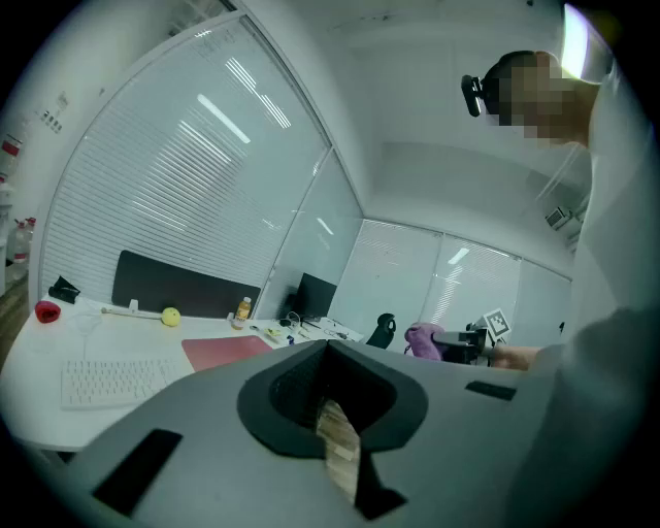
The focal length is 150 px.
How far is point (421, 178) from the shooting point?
82.69 inches

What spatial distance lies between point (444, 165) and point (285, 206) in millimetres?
2770

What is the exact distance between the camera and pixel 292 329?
1.107 metres

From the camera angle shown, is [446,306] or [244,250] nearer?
[244,250]

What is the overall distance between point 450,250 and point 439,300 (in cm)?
69.2

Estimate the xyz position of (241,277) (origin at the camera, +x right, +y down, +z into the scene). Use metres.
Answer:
(-0.529, 0.077, 0.895)

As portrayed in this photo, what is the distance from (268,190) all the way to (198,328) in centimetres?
86.5

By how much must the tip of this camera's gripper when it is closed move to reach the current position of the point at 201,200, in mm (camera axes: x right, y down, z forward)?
(-596, -358, 473)

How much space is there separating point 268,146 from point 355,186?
1.248 m

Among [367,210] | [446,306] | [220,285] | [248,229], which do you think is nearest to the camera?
[220,285]

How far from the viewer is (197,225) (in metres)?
0.601

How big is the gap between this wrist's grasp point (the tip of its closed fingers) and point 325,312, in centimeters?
159.0

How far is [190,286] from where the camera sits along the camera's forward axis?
606mm

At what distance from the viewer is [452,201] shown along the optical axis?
184.9 cm

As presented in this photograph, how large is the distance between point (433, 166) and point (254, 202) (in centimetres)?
284.2

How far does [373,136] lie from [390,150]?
0.724 meters

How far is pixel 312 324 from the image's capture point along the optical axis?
1.515 metres

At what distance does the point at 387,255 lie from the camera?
207.4 cm

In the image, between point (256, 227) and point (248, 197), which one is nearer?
point (248, 197)

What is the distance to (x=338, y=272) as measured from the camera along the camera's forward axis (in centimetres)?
209.6

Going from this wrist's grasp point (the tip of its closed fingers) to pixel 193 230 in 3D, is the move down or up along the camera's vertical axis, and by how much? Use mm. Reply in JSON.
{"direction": "up", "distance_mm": 218}

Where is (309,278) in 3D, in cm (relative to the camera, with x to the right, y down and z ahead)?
(-14.5, 11.2, 128.0)

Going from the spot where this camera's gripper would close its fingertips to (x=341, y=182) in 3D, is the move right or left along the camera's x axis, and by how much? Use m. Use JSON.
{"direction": "right", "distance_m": 0.148}

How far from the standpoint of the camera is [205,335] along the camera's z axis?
0.581 meters

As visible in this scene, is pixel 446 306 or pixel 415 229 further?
pixel 415 229

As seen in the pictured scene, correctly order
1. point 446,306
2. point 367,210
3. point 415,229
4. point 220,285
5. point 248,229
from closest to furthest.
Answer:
point 220,285, point 248,229, point 446,306, point 415,229, point 367,210

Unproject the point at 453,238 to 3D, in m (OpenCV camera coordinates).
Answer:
(1.714, -0.366, 1.777)
